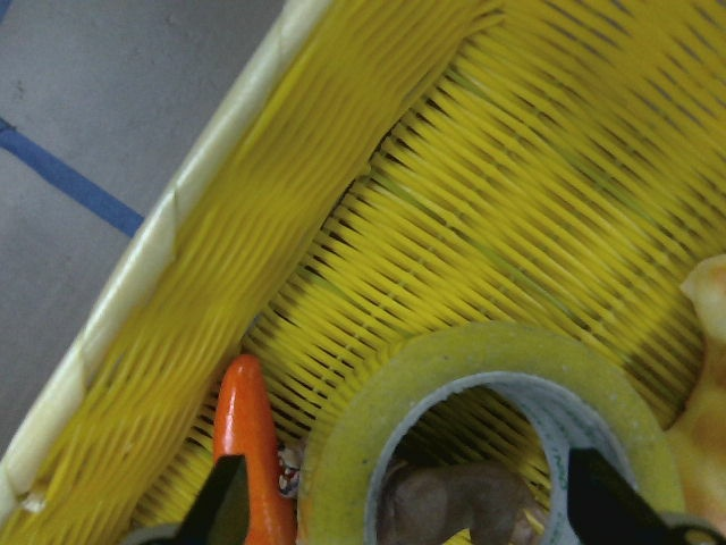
1. Would the spot at (56, 374) be farther from the viewpoint than the spot at (76, 58)? Answer yes or no.
no
2. Distance of the spot at (187, 523) relative to the spot at (225, 394)?
approximately 77 millimetres
3. How far off is the spot at (76, 58) from the spot at (56, 374)?
approximately 117 millimetres
4. Find the distance between the spot at (151, 64) and the spot at (373, 294).
approximately 114 millimetres
5. Tell me whether the spot at (151, 64) is closer to the camera than the spot at (187, 523). Answer yes or no.
no
6. How far into the scene is the spot at (621, 232), counting from the camera?
approximately 188 millimetres
7. Check whether the distance from the camera to the spot at (225, 394) is below 300 millimetres. Answer yes or no.
yes
